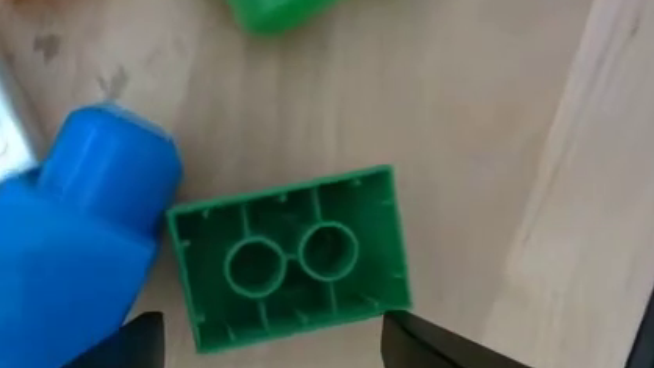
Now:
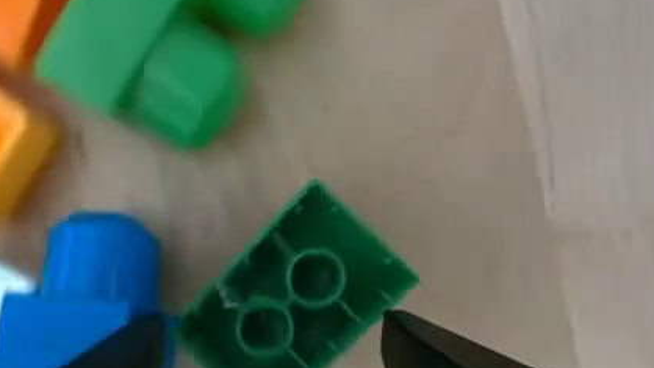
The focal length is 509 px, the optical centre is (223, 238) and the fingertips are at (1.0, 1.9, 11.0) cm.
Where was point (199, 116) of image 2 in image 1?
out of view
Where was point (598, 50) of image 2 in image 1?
[618, 152]
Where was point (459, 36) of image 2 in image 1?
[528, 69]
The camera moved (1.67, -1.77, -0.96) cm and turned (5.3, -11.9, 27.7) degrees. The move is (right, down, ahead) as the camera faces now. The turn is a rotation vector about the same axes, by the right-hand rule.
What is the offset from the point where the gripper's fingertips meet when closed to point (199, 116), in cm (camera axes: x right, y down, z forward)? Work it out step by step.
In image 1: out of view, so can't triangulate
Depth: about 10.7 cm
Right of the camera = (x - centre x) * depth / focal length = (199 - 223) * 10.7 / 509 = -0.5 cm
Down from the camera = (y - centre y) * depth / focal length = (116 - 238) * 10.7 / 509 = -2.6 cm
From the fingertips = (right, down, depth) - fingertips = (-0.5, -2.6, 10.7) - (1.0, 1.9, 11.0) = (-1.5, -4.5, -0.3) cm
Between the fingers? no
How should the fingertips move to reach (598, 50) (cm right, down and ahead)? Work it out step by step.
In image 1: (618, 152)
Lens distortion: small
Corrected for the turn = (618, 152) rotated by (-5.3, 11.9, -27.7) degrees = (704, -43)
Shift in x = 704 - 598 = 106 px
Pixels from centre = 704 - 223 = 481 px
Depth = (focal length * move right - pixels from centre * move ahead) / shift = (509 * 1.67 - 481 * (-0.96)) / 106 = (850.03 - (-461.76)) / 106 = 1311.79 / 106 = 12.4 cm
Right of the camera: about 9.3 cm
Down from the camera: about -4.6 cm
From the fingertips = (right, down, depth) - fingertips = (9.3, -4.6, 12.4) - (1.0, 1.9, 11.0) = (8.3, -6.5, 1.4) cm
Between the fingers? no
